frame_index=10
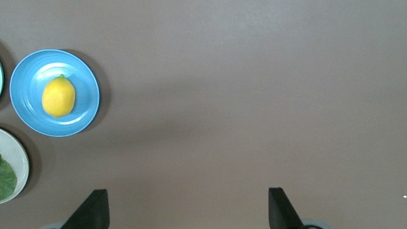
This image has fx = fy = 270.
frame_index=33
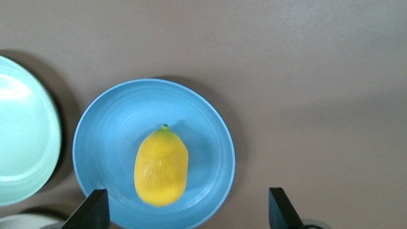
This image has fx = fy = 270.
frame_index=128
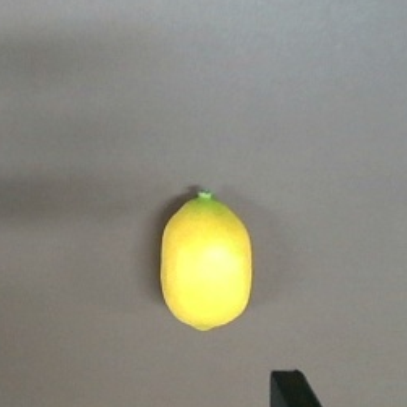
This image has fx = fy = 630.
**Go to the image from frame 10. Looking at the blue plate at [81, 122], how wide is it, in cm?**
19.5

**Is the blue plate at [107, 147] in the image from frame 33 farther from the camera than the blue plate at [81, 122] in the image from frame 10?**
no

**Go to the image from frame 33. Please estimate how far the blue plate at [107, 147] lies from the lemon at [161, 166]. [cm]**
9.4

